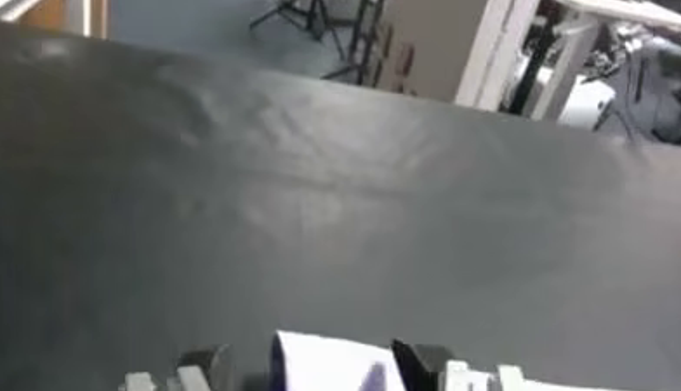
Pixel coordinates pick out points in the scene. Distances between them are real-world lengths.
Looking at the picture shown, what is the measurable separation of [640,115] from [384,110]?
3487 mm

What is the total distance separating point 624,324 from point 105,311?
11.47 inches

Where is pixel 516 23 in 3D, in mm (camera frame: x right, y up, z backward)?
(373, 365, -1264)

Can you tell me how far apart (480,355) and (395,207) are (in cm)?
12.8

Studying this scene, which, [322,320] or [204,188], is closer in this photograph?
[322,320]

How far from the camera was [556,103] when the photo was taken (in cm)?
159.7

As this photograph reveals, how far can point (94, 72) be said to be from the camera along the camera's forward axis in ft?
1.492

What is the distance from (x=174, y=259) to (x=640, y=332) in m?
0.269

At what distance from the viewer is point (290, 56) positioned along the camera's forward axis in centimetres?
303.4

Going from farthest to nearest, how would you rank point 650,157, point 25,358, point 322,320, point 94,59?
point 650,157, point 94,59, point 322,320, point 25,358

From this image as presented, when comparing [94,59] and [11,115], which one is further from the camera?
[94,59]

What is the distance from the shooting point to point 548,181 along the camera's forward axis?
0.485m

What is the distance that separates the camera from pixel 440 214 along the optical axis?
0.398 m

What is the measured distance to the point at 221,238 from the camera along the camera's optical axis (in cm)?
31.7

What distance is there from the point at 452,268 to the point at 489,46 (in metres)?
1.032

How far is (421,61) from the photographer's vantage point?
1579 mm

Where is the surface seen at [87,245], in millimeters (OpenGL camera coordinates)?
(-132, -26, -285)

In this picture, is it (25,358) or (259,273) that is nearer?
(25,358)

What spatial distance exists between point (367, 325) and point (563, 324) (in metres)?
0.121

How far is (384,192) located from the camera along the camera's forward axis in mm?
407

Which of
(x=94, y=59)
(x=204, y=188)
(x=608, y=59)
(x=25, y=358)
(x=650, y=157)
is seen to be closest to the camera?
(x=25, y=358)

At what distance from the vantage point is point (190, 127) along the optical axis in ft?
1.364

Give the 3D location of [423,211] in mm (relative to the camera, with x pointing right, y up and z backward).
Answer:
(56, -11, -397)
